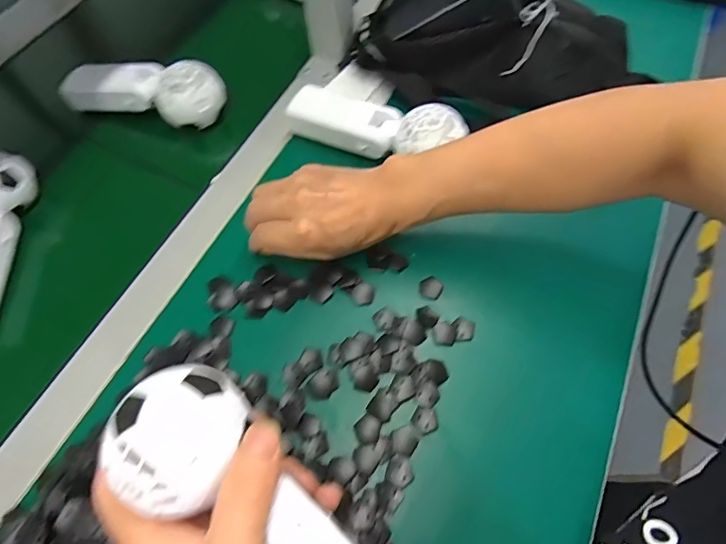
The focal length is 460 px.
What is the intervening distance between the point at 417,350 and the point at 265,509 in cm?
18.8

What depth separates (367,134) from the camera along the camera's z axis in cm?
41.8

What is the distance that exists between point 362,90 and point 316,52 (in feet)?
0.251

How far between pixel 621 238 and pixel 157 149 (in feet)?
1.541

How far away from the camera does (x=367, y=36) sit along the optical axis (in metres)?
0.500

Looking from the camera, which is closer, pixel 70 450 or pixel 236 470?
pixel 236 470

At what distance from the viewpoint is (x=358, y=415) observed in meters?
0.330

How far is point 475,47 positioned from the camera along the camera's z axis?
442 millimetres

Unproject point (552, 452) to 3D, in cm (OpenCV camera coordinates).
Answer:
(12.9, 12.3, 31.4)

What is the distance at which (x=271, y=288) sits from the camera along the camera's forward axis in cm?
38.4

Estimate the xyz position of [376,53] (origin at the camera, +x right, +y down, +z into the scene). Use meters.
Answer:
(0.014, -0.234, 0.495)

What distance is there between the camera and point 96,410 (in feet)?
1.150

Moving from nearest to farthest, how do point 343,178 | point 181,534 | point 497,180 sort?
point 181,534
point 497,180
point 343,178

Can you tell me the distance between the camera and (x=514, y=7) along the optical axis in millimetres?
435

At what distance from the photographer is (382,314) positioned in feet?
1.204

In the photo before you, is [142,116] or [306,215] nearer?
[306,215]

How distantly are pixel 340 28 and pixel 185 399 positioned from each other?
1.405ft

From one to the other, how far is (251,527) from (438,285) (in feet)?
0.782

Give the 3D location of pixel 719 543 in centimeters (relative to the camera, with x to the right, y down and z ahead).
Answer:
(14.9, 11.3, 19.3)

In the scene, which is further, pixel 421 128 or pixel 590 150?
pixel 421 128

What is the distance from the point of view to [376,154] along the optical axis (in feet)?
1.410

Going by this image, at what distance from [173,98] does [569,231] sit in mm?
385

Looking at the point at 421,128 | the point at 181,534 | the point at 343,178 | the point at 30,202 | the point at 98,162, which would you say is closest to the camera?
the point at 181,534
